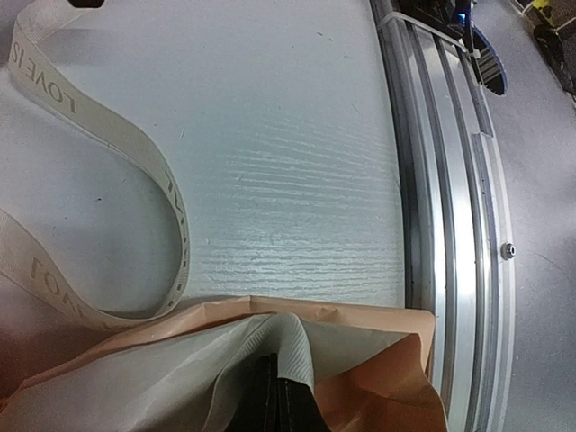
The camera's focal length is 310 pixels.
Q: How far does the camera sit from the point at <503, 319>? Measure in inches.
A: 6.2 inches
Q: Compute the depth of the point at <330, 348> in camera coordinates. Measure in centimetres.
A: 9.8 centimetres
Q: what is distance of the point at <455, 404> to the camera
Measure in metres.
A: 0.133 metres
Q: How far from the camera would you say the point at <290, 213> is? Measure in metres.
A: 0.135 metres
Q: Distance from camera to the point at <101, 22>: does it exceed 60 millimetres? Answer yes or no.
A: yes
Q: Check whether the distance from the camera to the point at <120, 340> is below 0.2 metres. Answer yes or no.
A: yes
